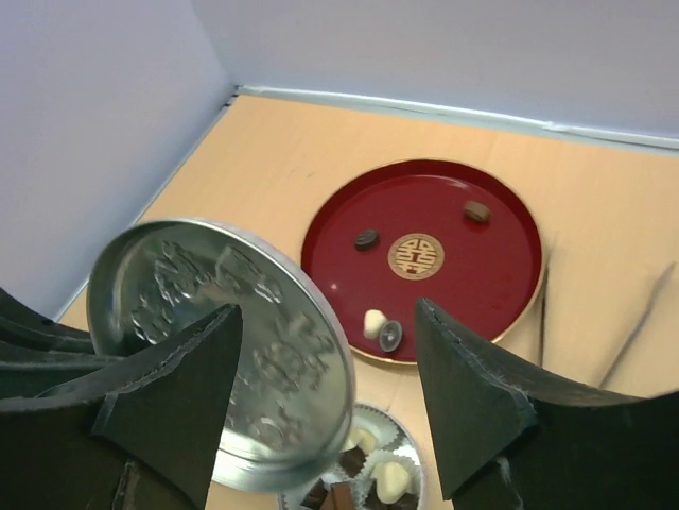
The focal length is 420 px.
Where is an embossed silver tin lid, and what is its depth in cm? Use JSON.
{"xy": [166, 271], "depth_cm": 19.1}
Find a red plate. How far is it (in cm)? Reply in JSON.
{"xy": [480, 270], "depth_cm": 51.1}
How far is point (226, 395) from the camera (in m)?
0.130
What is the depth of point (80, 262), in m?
0.688
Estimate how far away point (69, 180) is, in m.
0.639
